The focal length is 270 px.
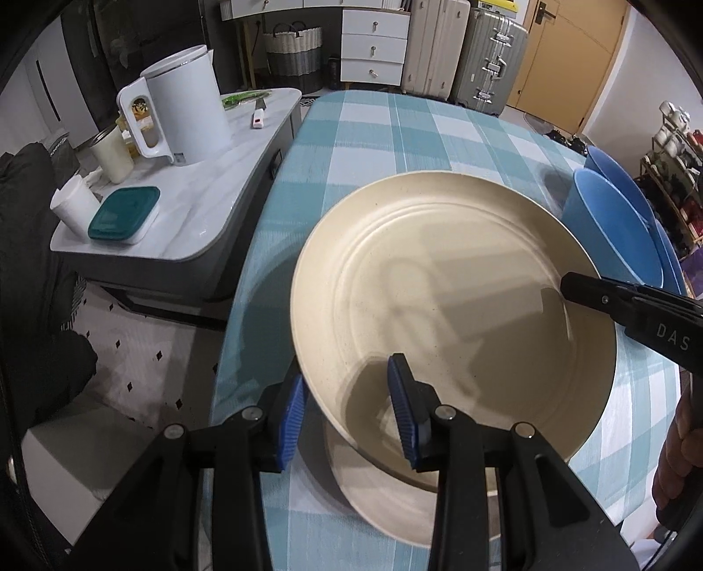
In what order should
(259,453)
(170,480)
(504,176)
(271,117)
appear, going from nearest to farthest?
(170,480) < (259,453) < (504,176) < (271,117)

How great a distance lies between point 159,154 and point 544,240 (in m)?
0.583

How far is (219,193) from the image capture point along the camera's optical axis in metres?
0.376

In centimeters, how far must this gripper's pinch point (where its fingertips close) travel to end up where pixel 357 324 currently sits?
2.1

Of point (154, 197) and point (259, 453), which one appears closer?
point (259, 453)

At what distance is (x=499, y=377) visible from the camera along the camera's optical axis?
12.7cm

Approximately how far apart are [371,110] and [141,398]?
843mm

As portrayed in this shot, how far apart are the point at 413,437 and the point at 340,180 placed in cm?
25.8

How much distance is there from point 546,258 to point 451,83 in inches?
60.61

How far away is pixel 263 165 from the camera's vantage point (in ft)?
1.441

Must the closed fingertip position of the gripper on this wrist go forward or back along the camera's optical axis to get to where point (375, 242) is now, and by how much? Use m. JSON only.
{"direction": "forward", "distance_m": 0.034}

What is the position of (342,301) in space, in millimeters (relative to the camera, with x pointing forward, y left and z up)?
(145, 3, -5)

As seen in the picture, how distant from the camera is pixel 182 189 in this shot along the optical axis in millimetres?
384

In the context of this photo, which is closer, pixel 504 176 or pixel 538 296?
pixel 538 296

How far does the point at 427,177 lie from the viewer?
0.170 metres

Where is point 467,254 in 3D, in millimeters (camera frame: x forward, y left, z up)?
(163, -77, 24)

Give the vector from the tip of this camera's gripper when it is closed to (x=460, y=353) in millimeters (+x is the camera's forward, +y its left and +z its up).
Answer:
(5, -61, 1)

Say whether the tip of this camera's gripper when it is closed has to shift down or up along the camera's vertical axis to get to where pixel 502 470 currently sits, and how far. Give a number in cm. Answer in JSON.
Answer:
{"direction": "down", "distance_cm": 2.0}

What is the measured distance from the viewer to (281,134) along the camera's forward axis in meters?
0.489

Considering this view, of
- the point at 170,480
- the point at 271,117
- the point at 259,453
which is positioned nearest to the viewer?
the point at 170,480

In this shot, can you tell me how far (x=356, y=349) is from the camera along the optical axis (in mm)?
134

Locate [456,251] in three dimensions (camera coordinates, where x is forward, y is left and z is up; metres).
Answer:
(0.164, -0.070, 0.026)

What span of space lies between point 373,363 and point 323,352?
27 mm

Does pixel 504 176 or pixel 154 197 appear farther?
pixel 154 197

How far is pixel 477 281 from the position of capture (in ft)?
0.509

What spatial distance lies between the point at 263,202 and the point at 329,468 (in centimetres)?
46.9

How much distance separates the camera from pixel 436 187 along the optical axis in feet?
0.569
